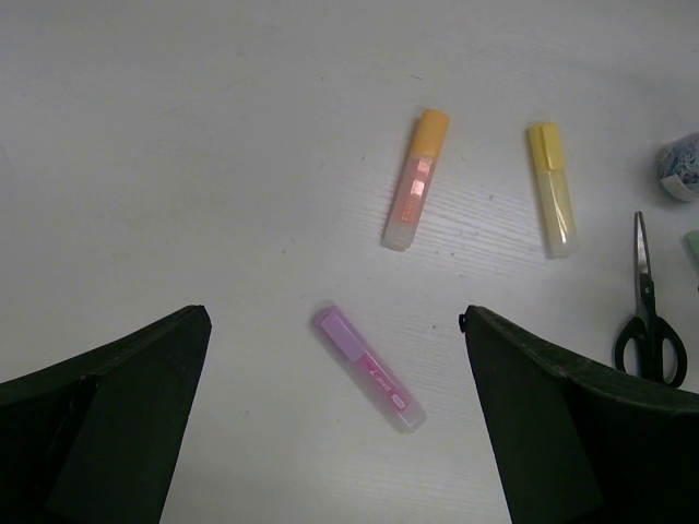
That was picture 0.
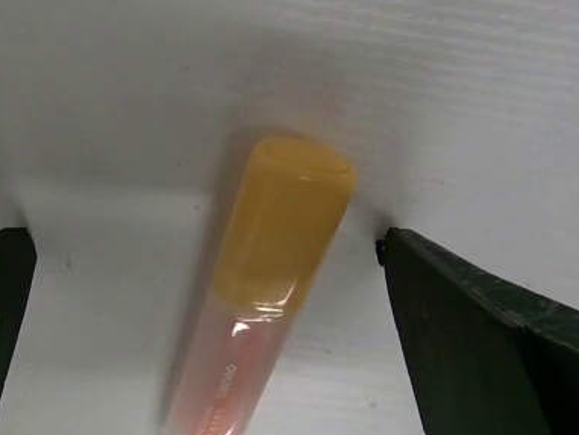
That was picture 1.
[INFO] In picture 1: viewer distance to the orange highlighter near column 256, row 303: 5.5 inches
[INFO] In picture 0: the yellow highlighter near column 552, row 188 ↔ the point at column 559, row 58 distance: 5.0 inches
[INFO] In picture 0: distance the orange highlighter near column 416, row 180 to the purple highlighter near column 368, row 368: 6.1 inches
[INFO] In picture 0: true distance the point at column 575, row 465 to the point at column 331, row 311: 10.3 inches
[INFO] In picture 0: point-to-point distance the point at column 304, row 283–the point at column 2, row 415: 11.0 inches
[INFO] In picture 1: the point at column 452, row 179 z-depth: 5.6 inches
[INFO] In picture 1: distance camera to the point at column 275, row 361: 6.3 inches
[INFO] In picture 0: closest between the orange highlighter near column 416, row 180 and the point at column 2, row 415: The point at column 2, row 415
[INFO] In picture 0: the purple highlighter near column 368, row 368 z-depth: 13.0 inches
